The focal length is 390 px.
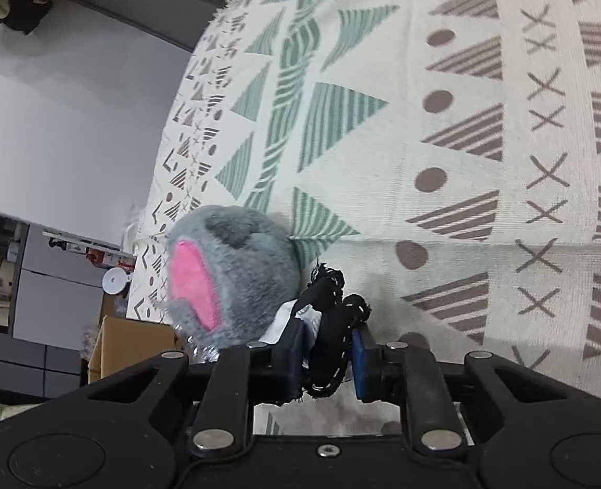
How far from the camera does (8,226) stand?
2184 millimetres

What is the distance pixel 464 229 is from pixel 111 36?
1.703 m

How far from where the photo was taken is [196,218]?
22.2 centimetres

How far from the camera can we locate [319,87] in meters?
0.270

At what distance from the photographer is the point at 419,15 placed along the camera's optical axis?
8.22 inches

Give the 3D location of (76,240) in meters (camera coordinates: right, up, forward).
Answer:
(-1.012, 0.013, 1.548)

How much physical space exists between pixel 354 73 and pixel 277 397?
21.8 cm

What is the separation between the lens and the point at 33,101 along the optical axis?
1.169 metres

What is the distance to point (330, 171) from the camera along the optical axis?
0.240m

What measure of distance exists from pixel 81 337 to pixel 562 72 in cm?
281.9

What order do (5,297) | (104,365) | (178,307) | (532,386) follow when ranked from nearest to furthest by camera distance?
1. (532,386)
2. (178,307)
3. (104,365)
4. (5,297)

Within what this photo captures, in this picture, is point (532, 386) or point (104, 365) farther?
point (104, 365)

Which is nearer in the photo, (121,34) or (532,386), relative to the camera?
(532,386)

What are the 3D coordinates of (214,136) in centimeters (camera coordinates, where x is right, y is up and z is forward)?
(-10.6, 13.1, 45.6)

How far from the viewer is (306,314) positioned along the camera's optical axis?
13.2 cm

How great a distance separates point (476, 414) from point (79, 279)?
277.5cm

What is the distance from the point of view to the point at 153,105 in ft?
4.858

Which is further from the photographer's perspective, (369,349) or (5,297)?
(5,297)

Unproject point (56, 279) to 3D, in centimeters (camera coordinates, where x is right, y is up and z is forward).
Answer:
(-165.1, -24.7, 225.0)

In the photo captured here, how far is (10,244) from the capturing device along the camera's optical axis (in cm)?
210.2

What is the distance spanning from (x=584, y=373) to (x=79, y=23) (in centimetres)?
180.4

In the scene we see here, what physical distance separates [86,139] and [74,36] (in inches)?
18.04

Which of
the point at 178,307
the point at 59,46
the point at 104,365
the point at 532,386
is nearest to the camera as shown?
the point at 532,386
